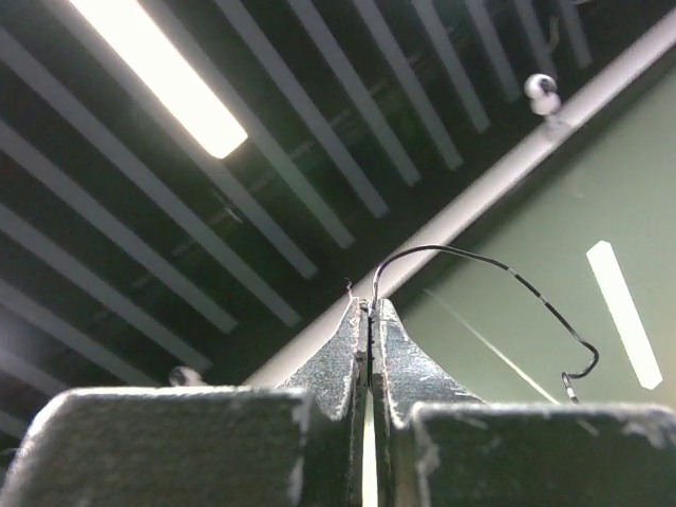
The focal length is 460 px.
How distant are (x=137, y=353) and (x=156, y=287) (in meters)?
0.349

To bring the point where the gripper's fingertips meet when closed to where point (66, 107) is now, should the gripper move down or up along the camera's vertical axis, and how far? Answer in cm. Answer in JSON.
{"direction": "up", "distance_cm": 53.5}

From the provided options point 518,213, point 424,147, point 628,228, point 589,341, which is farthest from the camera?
point 424,147

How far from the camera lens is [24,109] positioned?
172.4 centimetres

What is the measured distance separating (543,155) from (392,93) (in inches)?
30.38

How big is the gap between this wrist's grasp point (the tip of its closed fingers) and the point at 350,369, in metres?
0.057

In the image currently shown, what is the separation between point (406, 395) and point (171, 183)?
78.96 inches

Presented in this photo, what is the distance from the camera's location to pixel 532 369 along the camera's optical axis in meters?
1.427

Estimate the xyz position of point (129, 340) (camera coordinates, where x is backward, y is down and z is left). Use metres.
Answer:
(-2.201, 0.407, 0.969)

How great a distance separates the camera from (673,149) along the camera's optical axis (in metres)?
1.560

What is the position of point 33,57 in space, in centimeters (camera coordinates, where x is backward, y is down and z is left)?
(-159.5, -65.7, 101.7)

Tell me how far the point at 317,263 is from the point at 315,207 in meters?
0.318

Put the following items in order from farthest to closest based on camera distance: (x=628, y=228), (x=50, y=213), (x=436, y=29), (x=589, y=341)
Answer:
(x=436, y=29) > (x=50, y=213) > (x=628, y=228) > (x=589, y=341)

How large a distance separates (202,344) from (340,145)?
1.190 m

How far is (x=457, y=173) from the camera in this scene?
2228 mm

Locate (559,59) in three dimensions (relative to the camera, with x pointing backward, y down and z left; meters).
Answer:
(-2.326, -1.032, -1.178)

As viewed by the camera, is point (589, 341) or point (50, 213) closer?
point (589, 341)

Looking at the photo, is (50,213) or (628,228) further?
(50,213)

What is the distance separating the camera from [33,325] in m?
2.017

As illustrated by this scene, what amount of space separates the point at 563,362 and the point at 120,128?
1.808 m

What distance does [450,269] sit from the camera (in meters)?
1.734

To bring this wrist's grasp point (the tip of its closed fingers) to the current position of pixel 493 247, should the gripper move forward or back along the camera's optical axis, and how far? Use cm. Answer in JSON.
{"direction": "forward", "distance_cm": 156.2}

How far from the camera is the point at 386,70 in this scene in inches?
81.29

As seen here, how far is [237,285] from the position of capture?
87.83 inches

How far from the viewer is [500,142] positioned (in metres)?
2.232

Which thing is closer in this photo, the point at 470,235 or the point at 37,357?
the point at 470,235

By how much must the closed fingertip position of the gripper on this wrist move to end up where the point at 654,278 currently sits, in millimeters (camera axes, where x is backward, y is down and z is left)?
(-1241, 61, -1011)
